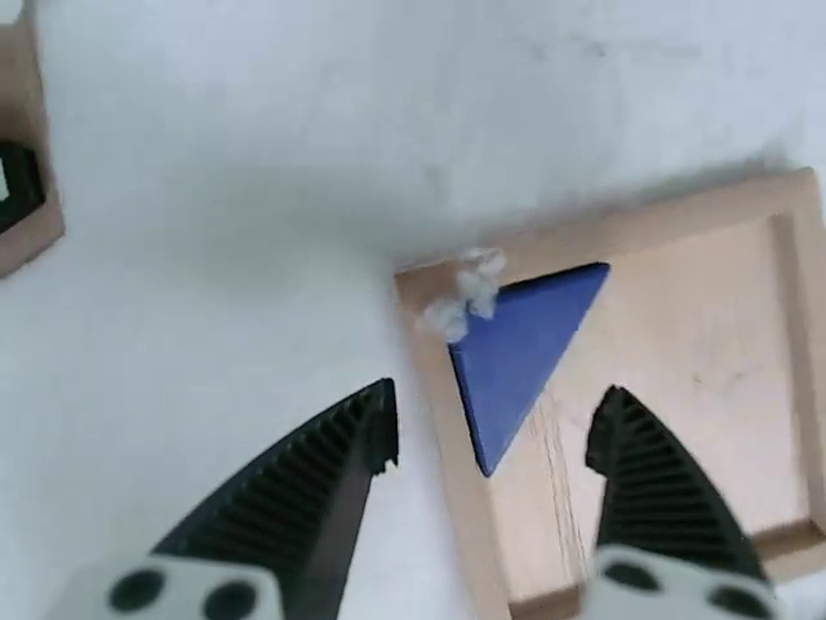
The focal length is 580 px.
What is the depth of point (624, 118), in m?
0.157
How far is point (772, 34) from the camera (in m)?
0.160
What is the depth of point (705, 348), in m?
0.170
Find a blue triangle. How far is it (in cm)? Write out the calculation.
Position in the image: (529, 340)
Edge pixels: (468, 324), (552, 373)
Size in pixels = √((552 − 468)² + (373 − 324)²) = 97 px
Physical size ≈ 2.8 cm
Distance from the camera = focal length × physical size ÷ size in pixels = 580 × 2.8 ÷ 97 = 16.7 cm
